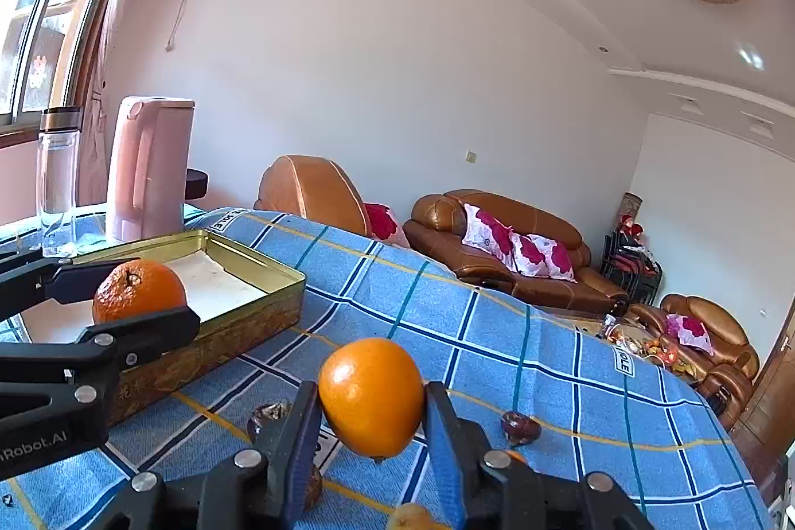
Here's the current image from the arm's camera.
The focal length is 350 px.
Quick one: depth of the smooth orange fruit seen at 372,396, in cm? 10.1 cm
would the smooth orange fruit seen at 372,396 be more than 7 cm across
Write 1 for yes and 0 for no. 0
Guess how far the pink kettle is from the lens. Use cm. 35.8 cm
